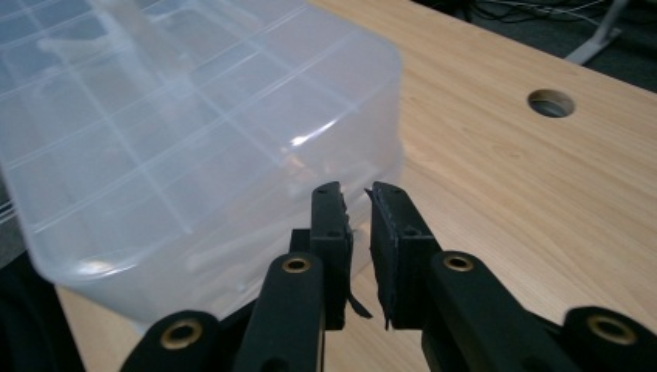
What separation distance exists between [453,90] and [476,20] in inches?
58.71

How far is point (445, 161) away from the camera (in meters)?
0.35

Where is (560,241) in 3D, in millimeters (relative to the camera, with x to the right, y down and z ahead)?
(200, 48, 288)

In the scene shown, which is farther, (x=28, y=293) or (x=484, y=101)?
(x=484, y=101)

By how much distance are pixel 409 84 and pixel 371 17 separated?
0.579 feet

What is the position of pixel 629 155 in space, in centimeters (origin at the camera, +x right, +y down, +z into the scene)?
(30.0, -3.0, 33.2)

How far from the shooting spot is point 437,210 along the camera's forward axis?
0.32 meters

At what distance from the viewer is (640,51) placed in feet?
4.50

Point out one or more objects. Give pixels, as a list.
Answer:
- box wall [171,117]

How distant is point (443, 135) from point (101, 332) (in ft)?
1.23

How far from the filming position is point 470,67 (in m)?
0.43

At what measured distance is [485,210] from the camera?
31.3 centimetres

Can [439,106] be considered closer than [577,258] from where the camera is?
No

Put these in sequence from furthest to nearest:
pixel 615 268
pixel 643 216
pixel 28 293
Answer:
pixel 28 293
pixel 643 216
pixel 615 268

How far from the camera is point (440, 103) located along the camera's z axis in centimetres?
40.2

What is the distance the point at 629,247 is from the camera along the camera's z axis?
0.916 feet

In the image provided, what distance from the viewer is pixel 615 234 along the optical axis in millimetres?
287

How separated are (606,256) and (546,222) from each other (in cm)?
4.9
